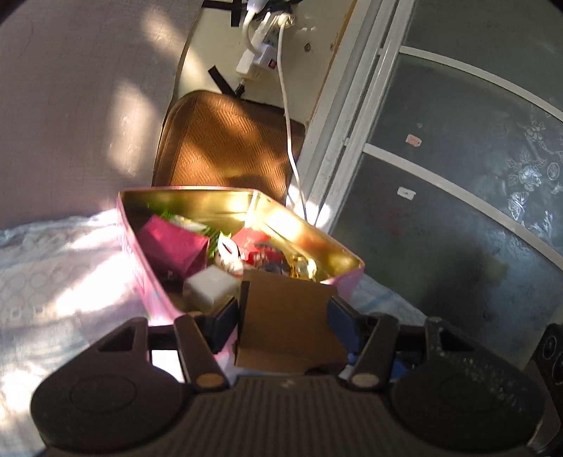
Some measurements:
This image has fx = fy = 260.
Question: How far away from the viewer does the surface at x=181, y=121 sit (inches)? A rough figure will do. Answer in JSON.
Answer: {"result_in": 15}

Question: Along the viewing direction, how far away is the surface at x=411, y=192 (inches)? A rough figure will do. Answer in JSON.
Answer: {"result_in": 21}

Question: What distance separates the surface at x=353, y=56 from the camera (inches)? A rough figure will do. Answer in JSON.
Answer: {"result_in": 22}

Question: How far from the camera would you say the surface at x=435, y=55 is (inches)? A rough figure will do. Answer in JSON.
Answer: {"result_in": 16}

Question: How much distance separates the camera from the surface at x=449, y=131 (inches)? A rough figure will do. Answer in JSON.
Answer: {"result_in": 17}

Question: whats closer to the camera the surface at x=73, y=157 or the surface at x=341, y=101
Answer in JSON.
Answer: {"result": "surface at x=73, y=157"}

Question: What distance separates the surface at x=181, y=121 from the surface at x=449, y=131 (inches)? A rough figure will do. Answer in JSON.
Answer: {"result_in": 21}

